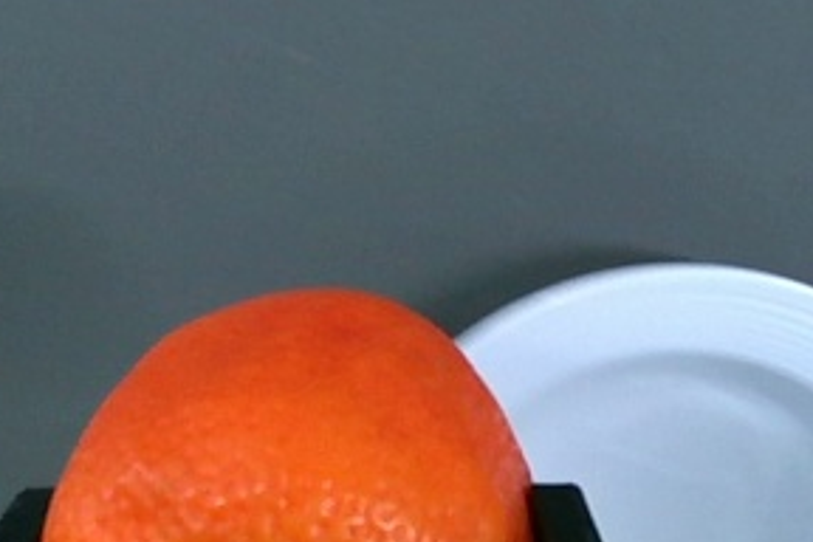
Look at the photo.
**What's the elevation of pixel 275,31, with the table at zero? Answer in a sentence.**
It's 0.0 in up.

